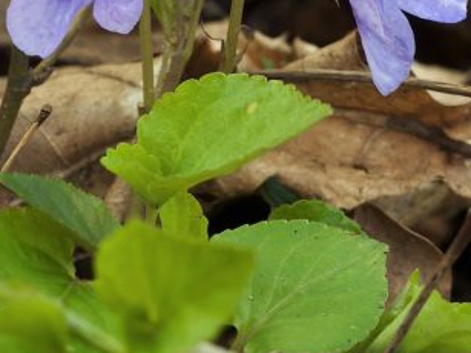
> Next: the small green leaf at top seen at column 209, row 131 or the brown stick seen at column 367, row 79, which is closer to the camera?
small green leaf at top
